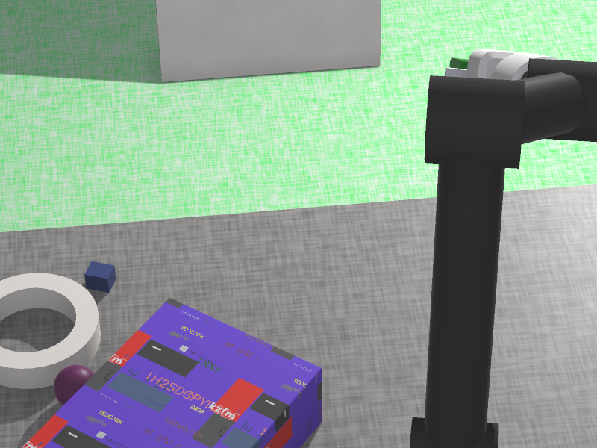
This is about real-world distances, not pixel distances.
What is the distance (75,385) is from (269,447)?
17.4 centimetres

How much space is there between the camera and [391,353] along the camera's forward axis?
5.383 feet

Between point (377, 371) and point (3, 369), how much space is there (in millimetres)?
308

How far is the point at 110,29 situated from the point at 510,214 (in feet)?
4.91

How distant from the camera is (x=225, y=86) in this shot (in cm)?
303.4

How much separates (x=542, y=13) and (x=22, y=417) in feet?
5.77

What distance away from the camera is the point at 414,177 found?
9.418ft

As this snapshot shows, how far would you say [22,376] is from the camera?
5.270 ft

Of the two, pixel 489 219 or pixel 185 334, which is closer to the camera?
pixel 489 219

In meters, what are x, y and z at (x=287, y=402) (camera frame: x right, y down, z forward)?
(-0.008, 0.137, 1.516)

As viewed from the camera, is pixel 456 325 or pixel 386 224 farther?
pixel 386 224

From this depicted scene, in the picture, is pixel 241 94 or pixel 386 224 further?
pixel 241 94

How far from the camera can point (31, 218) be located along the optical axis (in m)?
2.81

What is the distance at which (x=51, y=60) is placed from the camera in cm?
308.7

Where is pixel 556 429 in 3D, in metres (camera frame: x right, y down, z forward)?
(0.207, 0.165, 1.576)

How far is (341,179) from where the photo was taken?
2.87m

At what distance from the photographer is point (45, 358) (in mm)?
1608
